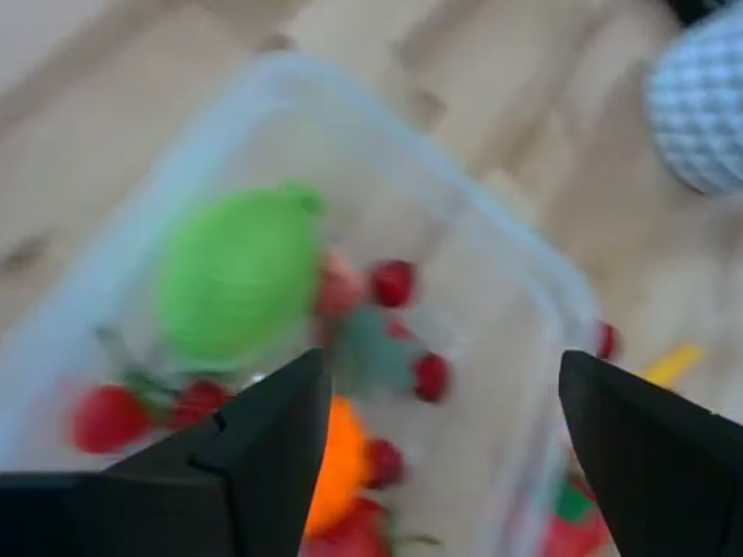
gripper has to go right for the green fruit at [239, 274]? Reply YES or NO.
NO
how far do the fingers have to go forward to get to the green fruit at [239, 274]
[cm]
6.0 centimeters
